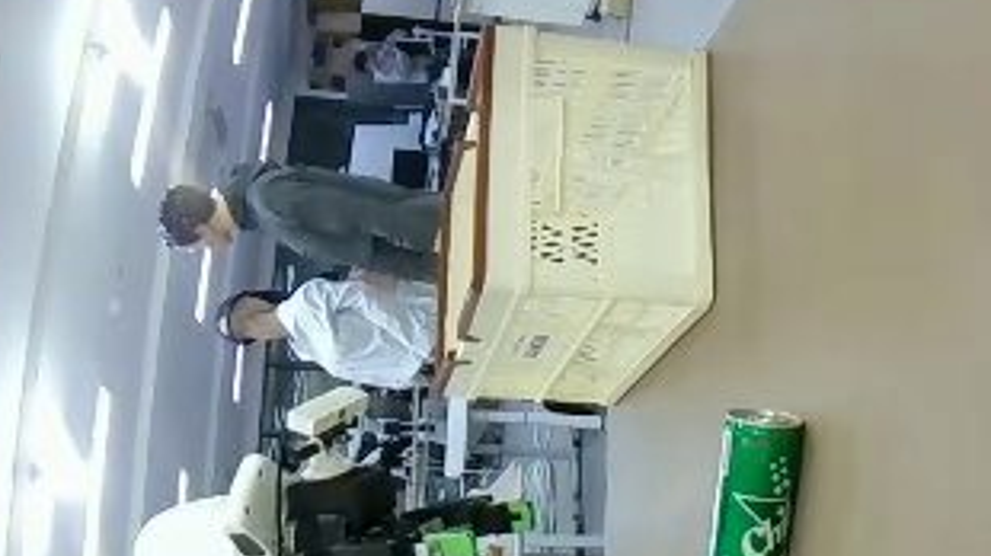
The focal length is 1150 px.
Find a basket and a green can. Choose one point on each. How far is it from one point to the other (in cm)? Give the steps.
Basket: at (580, 186), depth ≈ 93.9 cm
Green can: at (765, 442), depth ≈ 76.4 cm
Gap across the image ≈ 25.2 cm
Depth gap = 93.9 − 76.4 = 17.5 cm
Total distance = √(gap across the image² + depth gap²) = √(25.2² + 17.5²) = 30.7 cm
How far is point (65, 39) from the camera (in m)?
4.262
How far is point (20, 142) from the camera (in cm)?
392.3
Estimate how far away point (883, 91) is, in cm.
66.1
